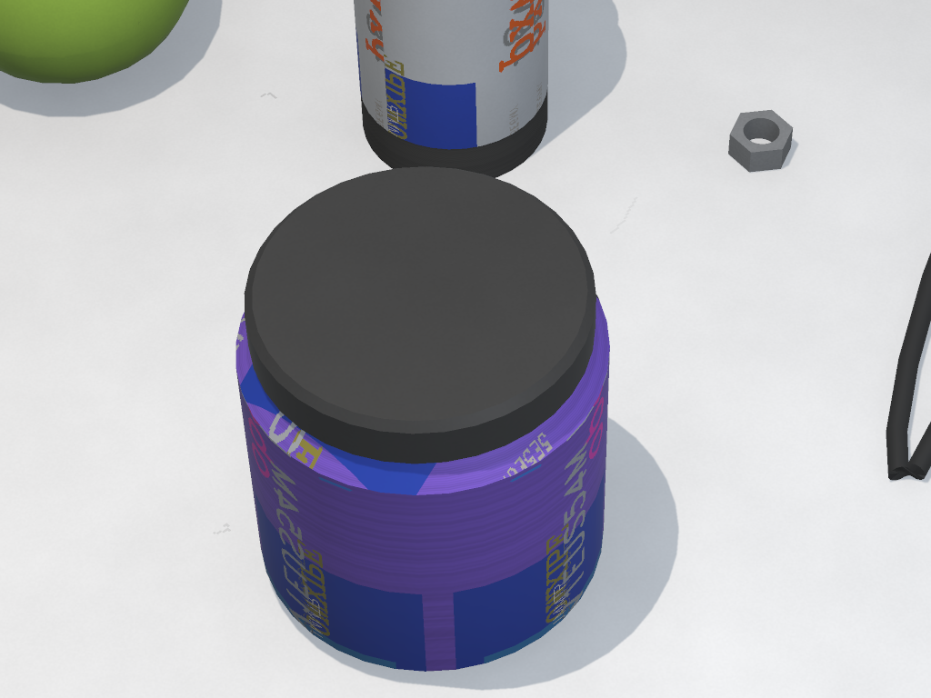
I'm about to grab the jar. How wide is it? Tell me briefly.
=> Looks like 85mm.
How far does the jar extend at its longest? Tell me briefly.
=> It comes to about 123mm.
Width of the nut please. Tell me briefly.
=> About 18mm.
